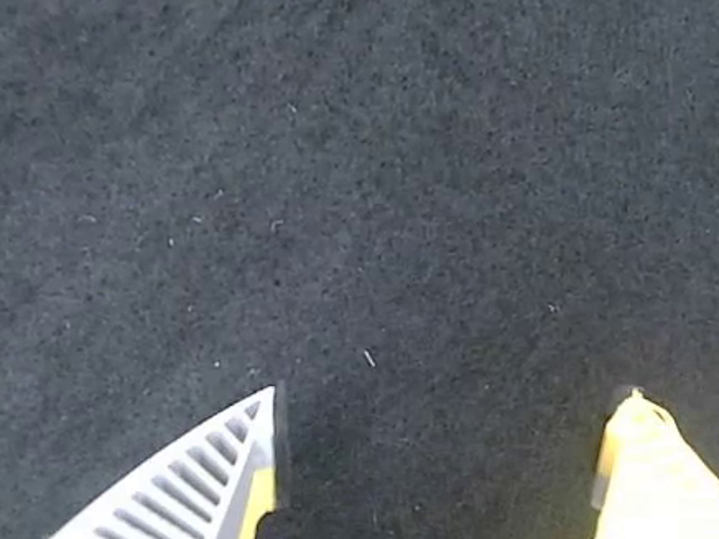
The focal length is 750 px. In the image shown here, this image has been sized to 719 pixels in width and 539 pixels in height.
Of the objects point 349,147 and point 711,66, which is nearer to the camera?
point 349,147

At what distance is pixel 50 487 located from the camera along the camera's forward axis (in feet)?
0.441

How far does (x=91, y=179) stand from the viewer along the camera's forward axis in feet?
0.477

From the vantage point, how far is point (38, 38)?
0.146 m

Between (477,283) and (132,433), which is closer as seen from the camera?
(132,433)

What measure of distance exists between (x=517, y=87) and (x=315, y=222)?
60 mm

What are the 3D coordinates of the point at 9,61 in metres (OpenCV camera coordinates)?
(-0.068, -0.040, 0.144)

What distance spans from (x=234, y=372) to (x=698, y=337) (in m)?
0.111

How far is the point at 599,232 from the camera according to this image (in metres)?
0.179

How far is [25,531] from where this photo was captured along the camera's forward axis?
132mm

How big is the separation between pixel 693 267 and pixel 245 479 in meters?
0.128

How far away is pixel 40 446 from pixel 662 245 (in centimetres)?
14.5

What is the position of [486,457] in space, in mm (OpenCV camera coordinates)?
(27, 41, 162)

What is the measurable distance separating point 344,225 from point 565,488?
0.076 meters

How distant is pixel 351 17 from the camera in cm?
16.8

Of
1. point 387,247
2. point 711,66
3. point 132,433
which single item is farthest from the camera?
point 711,66

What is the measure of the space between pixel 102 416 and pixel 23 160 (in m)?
0.052

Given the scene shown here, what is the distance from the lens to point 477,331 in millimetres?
166

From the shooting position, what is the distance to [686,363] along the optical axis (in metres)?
0.181

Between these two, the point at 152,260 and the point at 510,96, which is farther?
the point at 510,96

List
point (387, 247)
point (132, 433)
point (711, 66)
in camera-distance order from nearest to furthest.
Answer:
point (132, 433) < point (387, 247) < point (711, 66)

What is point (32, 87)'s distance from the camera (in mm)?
145

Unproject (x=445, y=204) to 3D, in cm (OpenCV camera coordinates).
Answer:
(1.9, -1.4, 16.8)
